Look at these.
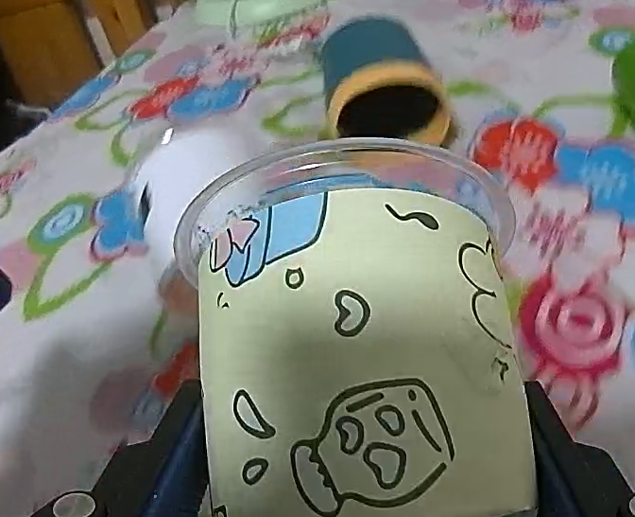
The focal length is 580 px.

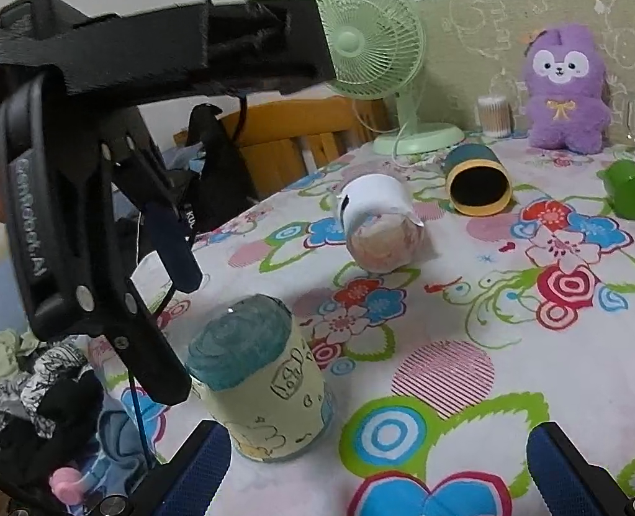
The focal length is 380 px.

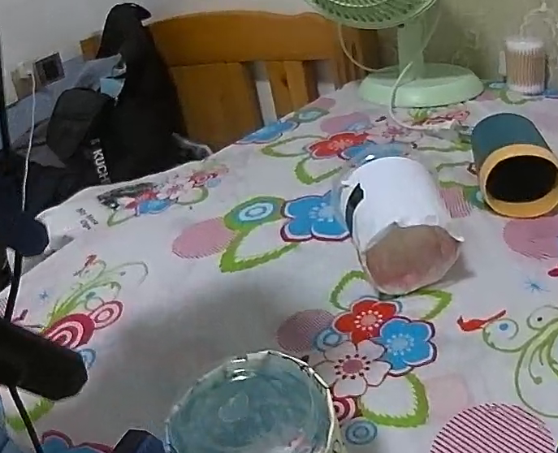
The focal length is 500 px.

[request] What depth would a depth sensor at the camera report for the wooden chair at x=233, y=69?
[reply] About 101.6 centimetres
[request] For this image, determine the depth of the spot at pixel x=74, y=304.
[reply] About 38.1 centimetres
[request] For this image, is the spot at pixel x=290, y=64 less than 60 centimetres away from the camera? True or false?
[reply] False
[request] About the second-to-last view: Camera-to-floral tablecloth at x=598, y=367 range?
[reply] About 16.5 centimetres
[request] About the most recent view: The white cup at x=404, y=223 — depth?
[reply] About 26.6 centimetres
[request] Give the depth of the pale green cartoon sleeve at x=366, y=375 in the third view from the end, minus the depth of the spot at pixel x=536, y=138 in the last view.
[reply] -26.0 centimetres
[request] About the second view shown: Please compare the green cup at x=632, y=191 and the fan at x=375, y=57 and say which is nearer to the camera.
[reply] The green cup
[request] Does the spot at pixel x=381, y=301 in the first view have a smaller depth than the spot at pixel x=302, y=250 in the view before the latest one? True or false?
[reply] True
